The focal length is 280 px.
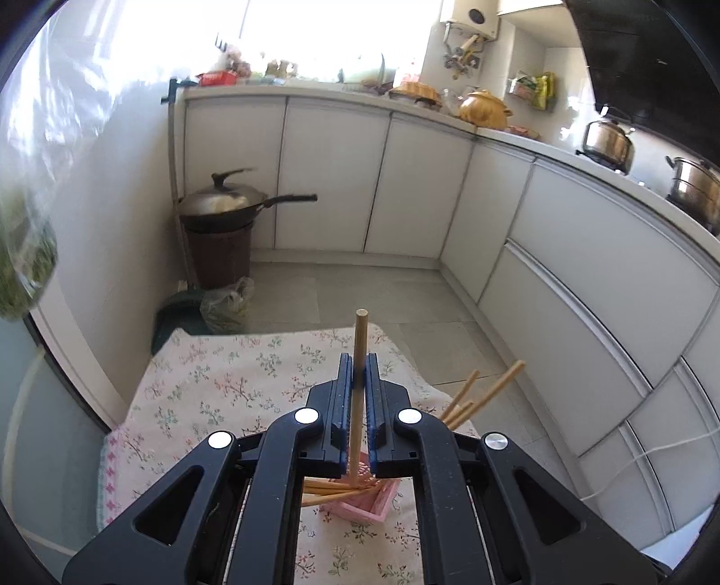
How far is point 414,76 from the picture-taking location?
122.8 cm

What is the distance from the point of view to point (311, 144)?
0.929 metres

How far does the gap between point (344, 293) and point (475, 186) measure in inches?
28.95

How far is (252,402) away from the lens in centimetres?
39.3

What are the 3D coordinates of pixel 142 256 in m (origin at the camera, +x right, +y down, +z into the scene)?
(-0.650, -0.111, 0.638)

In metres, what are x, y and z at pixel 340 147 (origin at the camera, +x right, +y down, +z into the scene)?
(-0.072, -0.560, 0.960)

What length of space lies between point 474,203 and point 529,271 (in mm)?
428

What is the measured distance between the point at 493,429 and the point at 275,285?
0.963 m

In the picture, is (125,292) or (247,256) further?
(247,256)

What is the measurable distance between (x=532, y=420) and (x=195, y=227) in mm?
1267

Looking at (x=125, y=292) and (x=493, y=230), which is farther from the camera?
(x=493, y=230)

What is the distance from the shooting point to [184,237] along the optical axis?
0.801 meters

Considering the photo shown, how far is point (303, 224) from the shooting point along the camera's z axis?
1.130 meters

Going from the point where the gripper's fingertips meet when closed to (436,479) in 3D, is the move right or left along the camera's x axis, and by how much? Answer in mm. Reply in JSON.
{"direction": "right", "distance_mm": 19}

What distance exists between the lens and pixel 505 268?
0.913 meters

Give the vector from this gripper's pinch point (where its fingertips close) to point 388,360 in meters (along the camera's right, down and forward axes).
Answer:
(0.056, 0.094, 0.394)

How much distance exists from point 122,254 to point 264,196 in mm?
492

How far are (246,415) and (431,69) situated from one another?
6.013 feet

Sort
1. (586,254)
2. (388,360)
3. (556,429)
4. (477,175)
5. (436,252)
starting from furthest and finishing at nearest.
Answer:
(436,252) > (477,175) > (556,429) > (586,254) > (388,360)

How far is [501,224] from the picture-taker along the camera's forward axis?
3.007 ft

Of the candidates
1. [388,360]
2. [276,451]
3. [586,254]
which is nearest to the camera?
[276,451]

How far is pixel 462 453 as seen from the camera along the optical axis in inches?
2.65

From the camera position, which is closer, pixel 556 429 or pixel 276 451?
pixel 276 451

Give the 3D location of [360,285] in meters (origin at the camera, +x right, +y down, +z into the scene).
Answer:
(0.002, -0.038, 1.223)

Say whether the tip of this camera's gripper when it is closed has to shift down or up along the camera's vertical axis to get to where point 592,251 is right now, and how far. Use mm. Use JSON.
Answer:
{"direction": "up", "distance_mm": 149}

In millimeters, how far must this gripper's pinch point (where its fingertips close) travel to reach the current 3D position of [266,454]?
73

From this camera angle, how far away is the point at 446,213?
48.18 inches
